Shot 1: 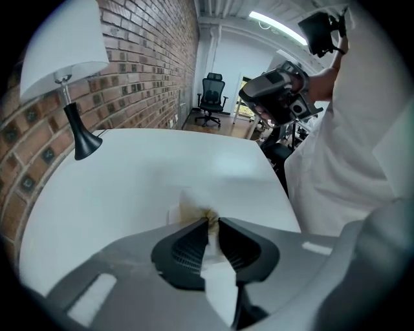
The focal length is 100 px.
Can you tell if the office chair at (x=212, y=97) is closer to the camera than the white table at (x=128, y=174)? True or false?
false
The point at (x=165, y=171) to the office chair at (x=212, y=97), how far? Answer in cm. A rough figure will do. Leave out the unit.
237
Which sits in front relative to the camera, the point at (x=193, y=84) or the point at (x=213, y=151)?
point at (x=213, y=151)
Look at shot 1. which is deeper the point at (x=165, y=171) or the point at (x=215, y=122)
point at (x=215, y=122)
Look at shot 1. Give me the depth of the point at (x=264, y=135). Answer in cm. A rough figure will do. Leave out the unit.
225
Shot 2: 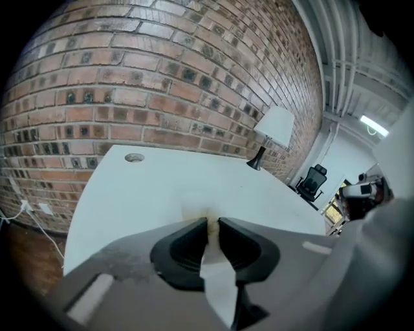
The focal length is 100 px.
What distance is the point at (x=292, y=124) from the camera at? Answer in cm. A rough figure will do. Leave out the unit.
40
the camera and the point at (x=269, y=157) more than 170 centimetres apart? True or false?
false
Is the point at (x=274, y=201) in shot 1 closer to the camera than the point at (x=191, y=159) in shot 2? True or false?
true
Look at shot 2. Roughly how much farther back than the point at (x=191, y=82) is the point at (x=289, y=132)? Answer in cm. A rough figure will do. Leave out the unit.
13
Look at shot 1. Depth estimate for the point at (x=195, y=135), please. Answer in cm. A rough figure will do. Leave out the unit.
27
